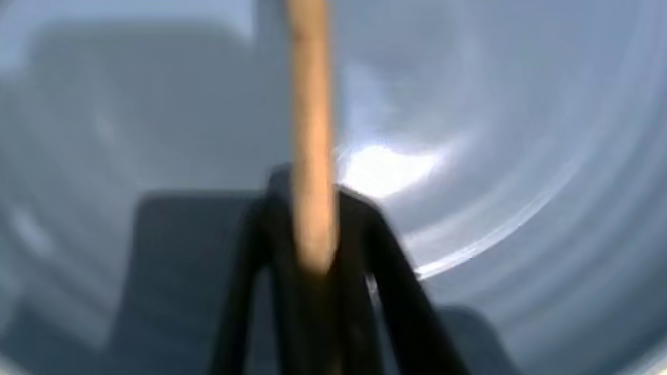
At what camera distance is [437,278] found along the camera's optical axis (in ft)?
0.457

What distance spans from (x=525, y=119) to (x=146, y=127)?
8.1 cm

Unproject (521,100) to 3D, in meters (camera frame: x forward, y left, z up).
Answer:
(0.145, -0.039, 0.018)

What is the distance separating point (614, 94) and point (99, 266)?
0.115 meters

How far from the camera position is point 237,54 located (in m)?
0.140

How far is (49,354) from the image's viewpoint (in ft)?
0.392

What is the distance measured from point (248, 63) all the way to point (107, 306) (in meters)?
0.060

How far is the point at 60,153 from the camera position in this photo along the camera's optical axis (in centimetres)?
13.5

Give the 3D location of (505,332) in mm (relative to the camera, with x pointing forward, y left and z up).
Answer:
(130, -33, -29)

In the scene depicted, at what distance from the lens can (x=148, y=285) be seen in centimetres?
13.6

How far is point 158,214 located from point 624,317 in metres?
0.095

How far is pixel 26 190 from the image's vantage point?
13.3 centimetres

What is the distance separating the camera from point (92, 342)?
4.96 inches

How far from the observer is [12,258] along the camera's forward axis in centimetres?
12.7
